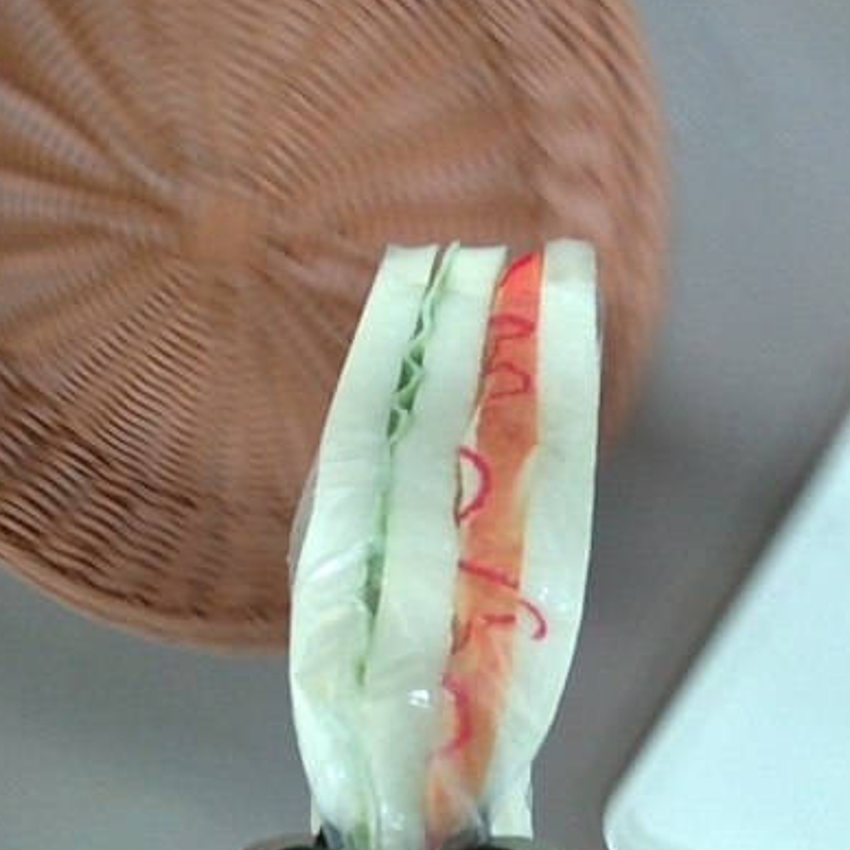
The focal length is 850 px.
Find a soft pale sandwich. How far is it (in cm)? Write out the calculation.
Pixel: (445, 540)
Edges: (290, 629), (574, 648)
Apparent size = sqrt((574 - 290)^2 + (648 - 629)^2) = 285 px
Real size ≈ 4.7 cm
Depth = focal length * real size / apparent size = 850 * 4.7 / 285 = 14.0 cm
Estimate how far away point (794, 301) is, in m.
0.299
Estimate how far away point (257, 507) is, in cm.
33.8
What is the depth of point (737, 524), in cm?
33.0
